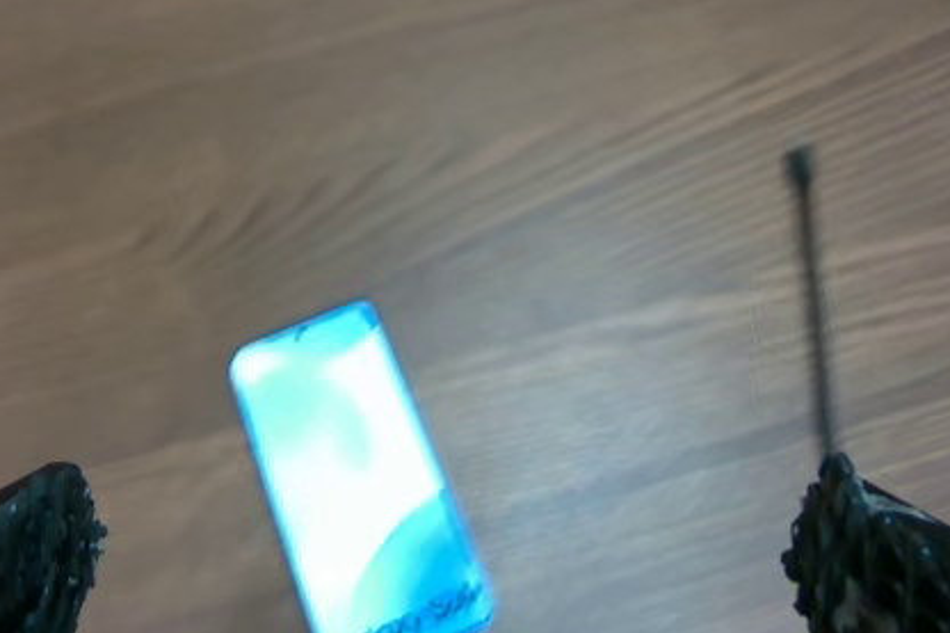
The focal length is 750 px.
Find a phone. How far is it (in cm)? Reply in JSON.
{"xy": [393, 583], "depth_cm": 31.8}
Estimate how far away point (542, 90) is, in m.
0.44
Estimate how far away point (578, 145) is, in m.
0.42
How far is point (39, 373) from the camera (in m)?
0.37
